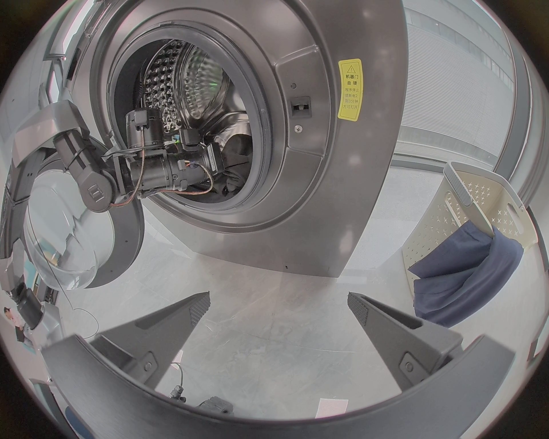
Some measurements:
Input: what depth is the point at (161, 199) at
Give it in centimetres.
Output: About 32.6 cm
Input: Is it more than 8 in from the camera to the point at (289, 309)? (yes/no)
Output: Yes
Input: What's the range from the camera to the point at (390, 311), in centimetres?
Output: About 6.0 cm
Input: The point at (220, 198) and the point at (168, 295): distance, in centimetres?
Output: About 53.0 cm
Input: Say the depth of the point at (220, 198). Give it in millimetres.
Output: About 295 mm
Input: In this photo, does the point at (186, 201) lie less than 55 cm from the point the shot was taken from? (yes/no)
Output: Yes
